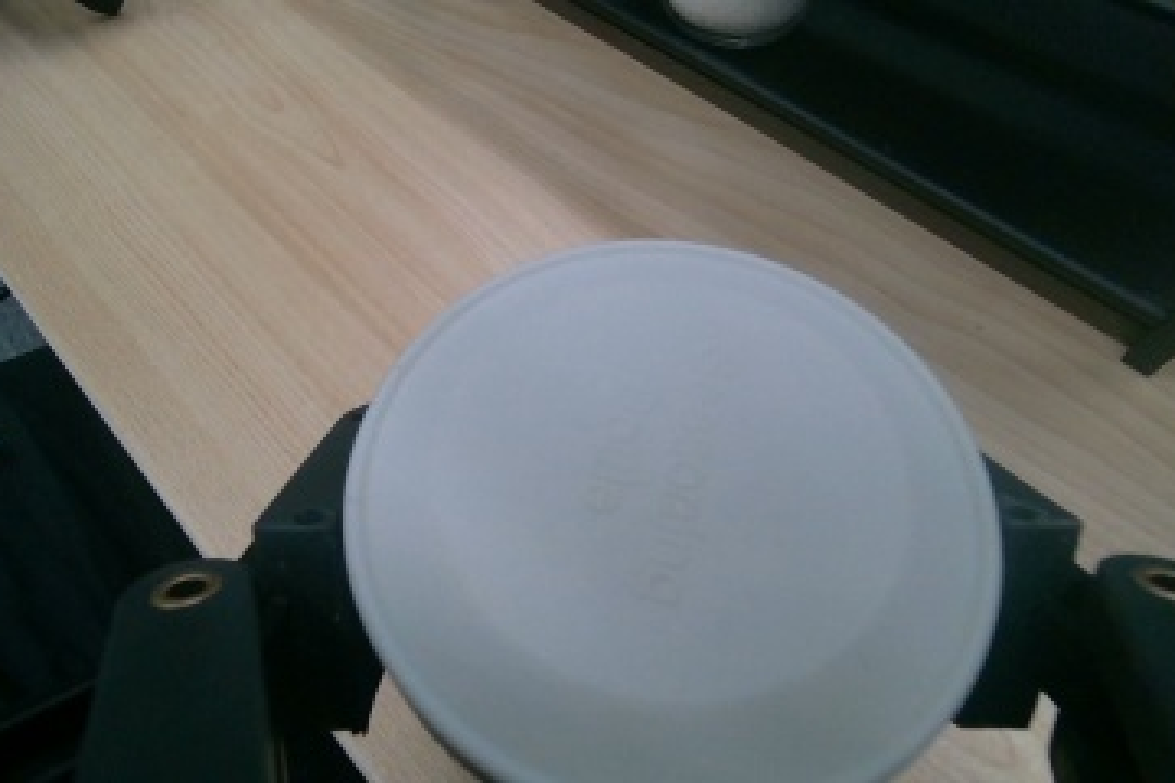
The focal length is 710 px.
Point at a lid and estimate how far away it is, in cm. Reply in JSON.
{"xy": [673, 517], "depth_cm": 7.0}
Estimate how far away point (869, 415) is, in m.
0.075
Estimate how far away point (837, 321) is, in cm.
8.1
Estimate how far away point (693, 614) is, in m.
0.065
